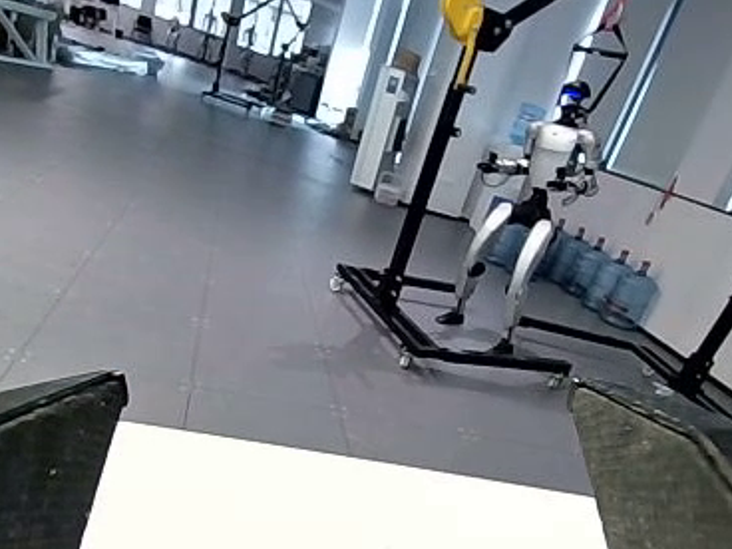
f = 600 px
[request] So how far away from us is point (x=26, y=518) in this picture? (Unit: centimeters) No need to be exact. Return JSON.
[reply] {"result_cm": 7}
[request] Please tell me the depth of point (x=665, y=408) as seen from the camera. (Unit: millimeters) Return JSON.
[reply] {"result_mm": 78}
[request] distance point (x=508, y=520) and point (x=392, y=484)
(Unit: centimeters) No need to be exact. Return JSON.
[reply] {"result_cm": 9}
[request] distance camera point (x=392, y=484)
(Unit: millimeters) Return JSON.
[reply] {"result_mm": 437}
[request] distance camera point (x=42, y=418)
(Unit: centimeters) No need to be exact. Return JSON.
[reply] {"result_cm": 8}
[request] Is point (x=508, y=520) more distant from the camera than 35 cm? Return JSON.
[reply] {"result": true}
